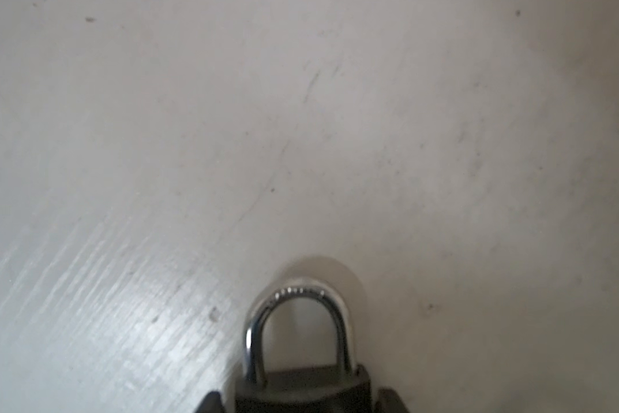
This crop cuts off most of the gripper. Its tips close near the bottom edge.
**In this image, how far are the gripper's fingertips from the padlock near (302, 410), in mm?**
Something like 7 millimetres.

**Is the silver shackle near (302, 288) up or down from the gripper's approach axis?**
Shift up.

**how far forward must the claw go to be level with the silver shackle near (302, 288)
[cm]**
It's 1.4 centimetres.

